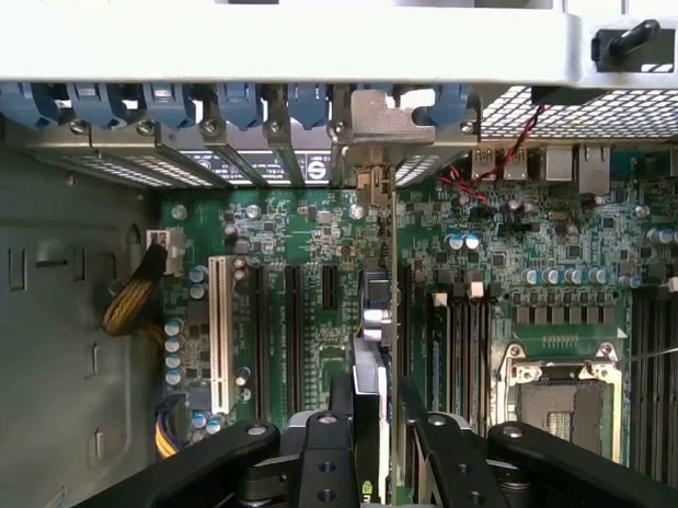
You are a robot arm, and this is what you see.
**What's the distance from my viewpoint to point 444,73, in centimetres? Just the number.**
9.6

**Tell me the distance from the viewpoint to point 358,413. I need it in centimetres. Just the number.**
12.7

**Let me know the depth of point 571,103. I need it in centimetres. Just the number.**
11.9

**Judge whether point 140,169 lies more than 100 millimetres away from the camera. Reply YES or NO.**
YES

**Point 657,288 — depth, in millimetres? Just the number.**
241

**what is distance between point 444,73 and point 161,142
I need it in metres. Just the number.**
0.090

